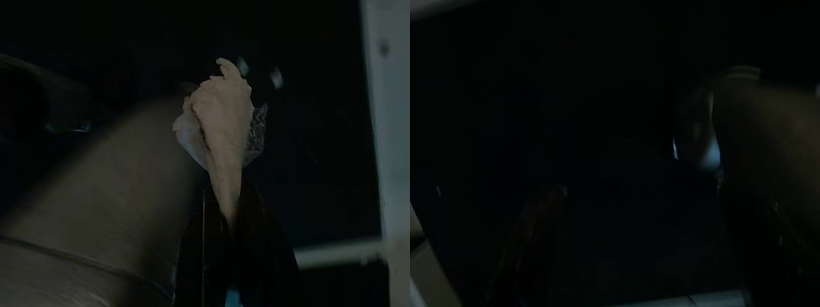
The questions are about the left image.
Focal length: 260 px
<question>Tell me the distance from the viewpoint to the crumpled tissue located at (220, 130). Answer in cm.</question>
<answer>8.9 centimetres</answer>
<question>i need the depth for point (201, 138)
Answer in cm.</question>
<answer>9.2 centimetres</answer>
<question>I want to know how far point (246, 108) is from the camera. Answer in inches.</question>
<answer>3.9 inches</answer>
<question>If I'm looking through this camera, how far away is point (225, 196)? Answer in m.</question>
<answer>0.080 metres</answer>
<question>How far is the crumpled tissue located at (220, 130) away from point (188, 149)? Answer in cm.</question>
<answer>1.8 centimetres</answer>
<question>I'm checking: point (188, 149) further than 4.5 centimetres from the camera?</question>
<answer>yes</answer>
